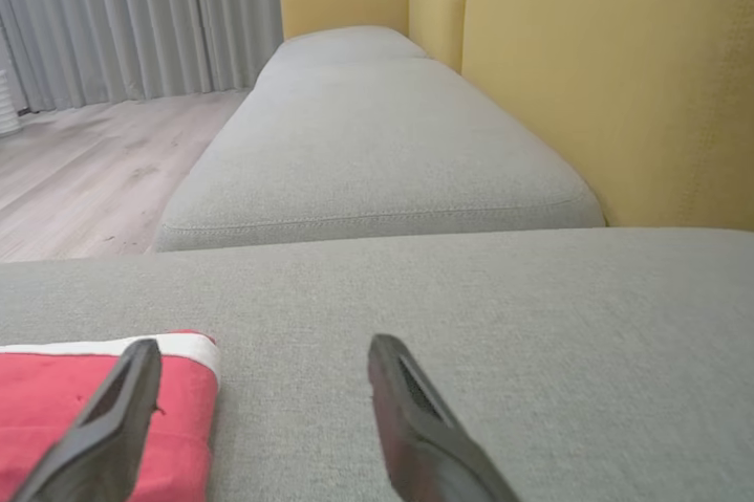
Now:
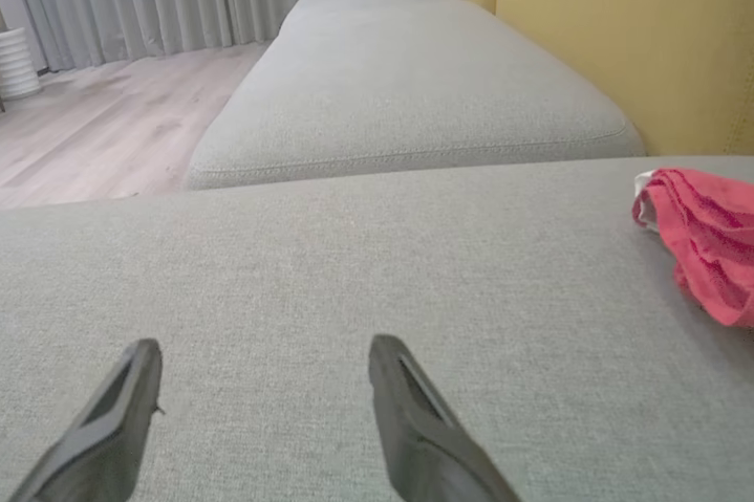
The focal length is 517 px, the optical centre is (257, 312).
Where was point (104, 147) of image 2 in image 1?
[81, 189]
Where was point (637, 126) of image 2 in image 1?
[594, 191]
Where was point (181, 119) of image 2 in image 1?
[159, 164]
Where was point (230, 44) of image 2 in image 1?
[209, 90]
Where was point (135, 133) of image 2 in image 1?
[113, 176]
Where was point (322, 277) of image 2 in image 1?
[282, 358]
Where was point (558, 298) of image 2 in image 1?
[514, 387]
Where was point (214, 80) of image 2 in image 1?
[193, 125]
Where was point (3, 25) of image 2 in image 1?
out of view
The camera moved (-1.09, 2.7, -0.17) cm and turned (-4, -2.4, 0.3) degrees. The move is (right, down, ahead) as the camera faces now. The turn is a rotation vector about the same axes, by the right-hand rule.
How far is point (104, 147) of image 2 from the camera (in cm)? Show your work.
Same point in image 1: (81, 189)
Lens distortion: small
With the camera's turn undone = (81, 189) rotated by (4, 2.4, -0.3) degrees = (101, 153)
Parallax in y = 153 - 147 = 6 px, too small to triangulate
Estimated depth ≈ 201.1 cm
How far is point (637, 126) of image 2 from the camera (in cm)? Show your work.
Same point in image 1: (594, 191)
Lens distortion: too large to triangulate
Estimated depth ≈ 60.3 cm
